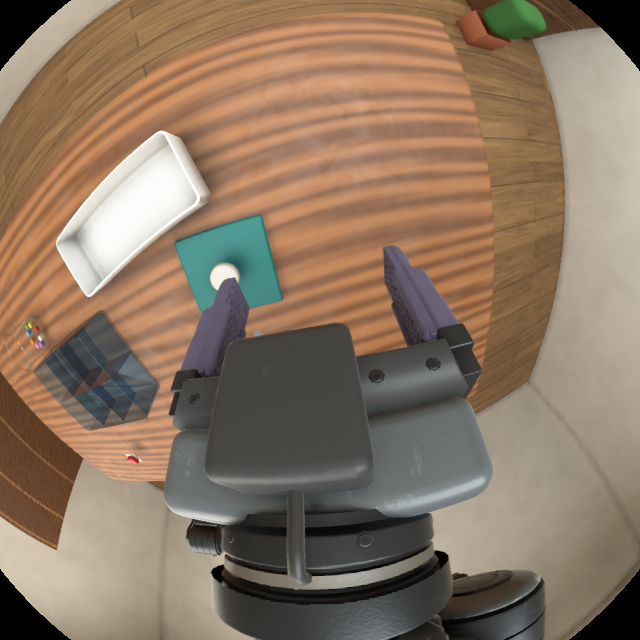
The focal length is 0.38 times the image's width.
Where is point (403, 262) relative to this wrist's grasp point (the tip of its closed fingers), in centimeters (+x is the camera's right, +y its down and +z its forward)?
(5.1, -0.4, -3.1)

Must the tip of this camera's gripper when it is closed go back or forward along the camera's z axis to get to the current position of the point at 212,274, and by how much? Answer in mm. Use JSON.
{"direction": "forward", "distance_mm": 108}

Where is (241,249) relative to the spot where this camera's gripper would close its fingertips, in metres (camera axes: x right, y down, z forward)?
(-0.091, -0.060, 0.126)

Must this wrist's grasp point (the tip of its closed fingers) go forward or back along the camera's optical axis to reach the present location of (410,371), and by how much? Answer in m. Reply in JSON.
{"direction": "back", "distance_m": 0.089}

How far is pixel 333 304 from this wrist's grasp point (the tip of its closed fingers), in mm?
197

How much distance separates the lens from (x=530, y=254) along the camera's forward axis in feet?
4.080

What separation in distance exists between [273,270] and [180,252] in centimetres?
12.5

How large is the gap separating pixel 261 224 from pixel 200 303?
0.448 ft

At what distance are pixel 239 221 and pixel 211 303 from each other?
0.118 m

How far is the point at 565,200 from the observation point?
1.037 metres

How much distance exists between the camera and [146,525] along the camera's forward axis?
64.14 inches

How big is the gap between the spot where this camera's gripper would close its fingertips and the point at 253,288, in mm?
176

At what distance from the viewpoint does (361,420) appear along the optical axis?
3.9cm

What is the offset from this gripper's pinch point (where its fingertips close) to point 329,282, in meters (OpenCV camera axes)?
(0.019, -0.025, 0.177)

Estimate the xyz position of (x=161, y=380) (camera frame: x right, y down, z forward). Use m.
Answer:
(-0.291, 0.111, 0.374)

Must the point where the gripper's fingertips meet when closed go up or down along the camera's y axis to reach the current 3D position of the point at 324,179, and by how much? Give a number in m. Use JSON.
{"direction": "up", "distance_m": 0.142}

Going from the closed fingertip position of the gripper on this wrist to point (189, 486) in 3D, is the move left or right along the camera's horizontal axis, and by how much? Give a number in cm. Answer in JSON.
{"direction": "left", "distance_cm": 3.1}

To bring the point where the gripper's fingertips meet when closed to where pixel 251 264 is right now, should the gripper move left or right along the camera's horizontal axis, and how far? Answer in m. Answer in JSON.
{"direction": "left", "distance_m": 0.081}

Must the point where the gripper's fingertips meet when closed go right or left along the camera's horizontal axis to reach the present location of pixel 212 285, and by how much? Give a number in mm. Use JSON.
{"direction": "left", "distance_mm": 124}

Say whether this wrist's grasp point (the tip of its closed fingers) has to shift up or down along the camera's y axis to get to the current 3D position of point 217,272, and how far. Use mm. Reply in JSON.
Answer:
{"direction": "up", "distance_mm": 28}
